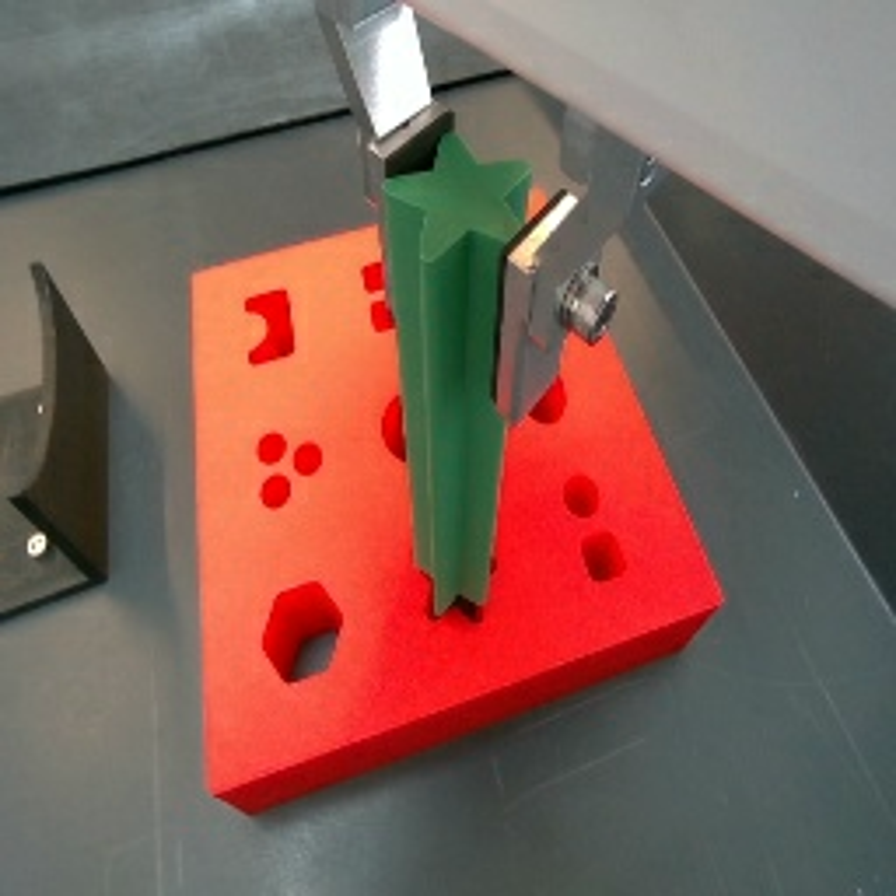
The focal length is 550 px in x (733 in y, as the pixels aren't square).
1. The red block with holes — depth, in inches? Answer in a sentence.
The camera sees the red block with holes at a depth of 11.1 in.
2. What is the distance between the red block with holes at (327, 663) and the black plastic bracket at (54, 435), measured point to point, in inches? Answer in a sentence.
The segment joining the red block with holes at (327, 663) and the black plastic bracket at (54, 435) has a length of 6.5 in.
